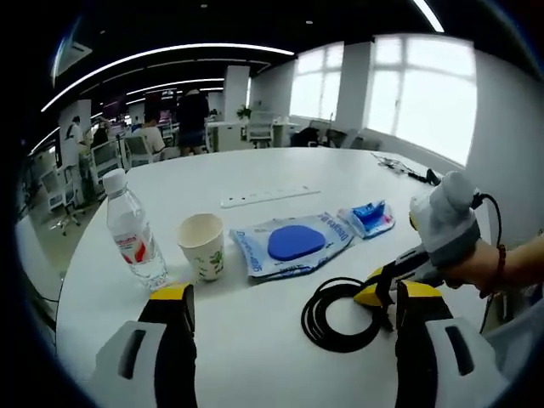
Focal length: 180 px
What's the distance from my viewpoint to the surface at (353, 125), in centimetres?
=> 266.5 cm
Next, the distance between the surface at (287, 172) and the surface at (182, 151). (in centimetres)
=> 211.8 cm
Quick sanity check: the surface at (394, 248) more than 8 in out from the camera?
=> yes
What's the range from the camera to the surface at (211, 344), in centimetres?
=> 15.2 cm
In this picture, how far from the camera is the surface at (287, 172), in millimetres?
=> 660 mm
